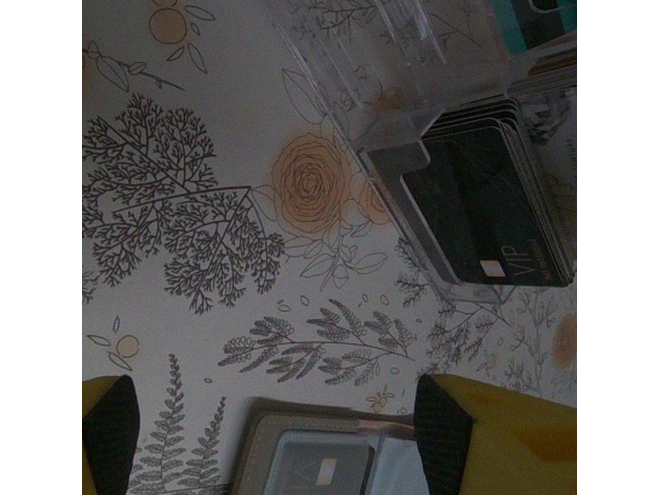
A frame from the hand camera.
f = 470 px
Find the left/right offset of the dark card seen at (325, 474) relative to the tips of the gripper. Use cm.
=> right by 2.2
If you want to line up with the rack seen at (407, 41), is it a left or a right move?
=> right
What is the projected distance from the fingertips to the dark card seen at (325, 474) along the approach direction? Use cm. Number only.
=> 6.0
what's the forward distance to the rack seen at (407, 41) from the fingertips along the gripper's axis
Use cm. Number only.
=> 15.8
